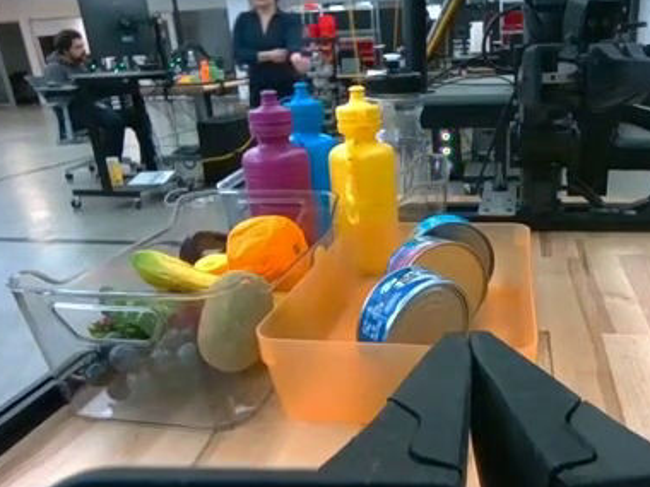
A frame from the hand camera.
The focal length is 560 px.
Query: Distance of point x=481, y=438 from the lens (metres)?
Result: 0.087 m
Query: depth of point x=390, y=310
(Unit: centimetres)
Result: 37.4 cm
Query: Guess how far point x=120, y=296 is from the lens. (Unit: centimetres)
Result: 37.4 cm
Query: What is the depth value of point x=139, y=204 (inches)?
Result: 179.5 in
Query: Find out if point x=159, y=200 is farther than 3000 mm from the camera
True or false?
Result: true
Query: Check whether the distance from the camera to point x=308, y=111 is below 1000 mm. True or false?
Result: true
